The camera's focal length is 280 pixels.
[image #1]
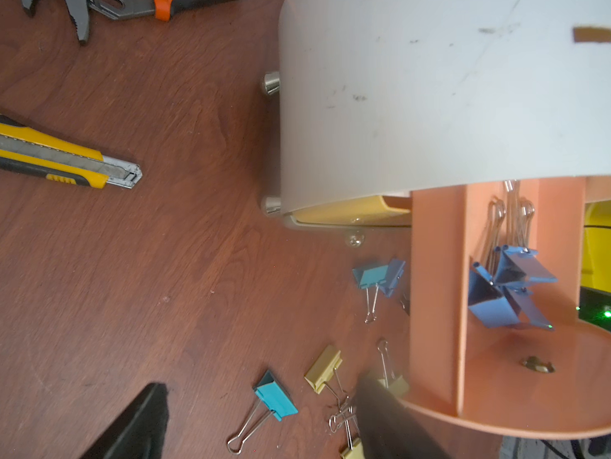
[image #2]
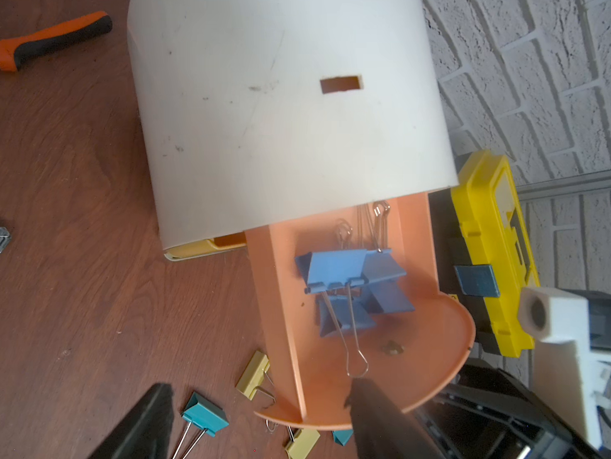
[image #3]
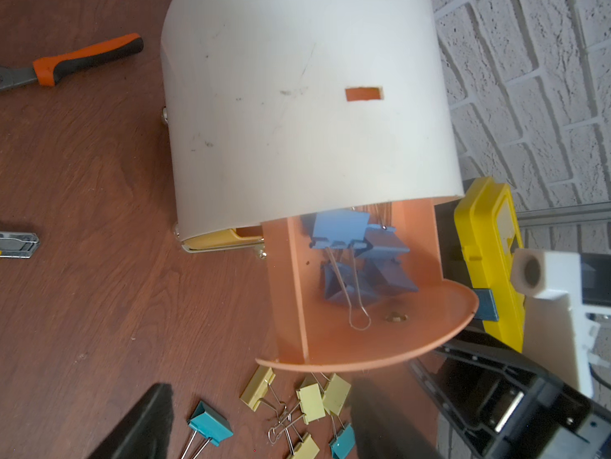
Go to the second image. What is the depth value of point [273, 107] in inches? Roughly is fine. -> 6
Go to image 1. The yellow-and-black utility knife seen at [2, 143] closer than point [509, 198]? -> yes
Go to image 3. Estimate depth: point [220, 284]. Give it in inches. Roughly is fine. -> 14
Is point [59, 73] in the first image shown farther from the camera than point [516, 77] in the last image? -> no
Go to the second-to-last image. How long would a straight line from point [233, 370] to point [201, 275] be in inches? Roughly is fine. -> 5
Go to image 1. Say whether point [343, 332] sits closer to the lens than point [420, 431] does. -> no
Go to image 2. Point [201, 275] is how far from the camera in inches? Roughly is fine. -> 13
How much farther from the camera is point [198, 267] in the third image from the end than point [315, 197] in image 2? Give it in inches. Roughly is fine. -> 5
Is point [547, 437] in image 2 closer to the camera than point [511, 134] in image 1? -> no
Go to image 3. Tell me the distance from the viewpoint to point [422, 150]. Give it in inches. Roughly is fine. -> 7
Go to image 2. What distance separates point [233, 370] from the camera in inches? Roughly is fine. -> 14
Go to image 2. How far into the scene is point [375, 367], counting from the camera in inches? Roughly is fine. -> 8
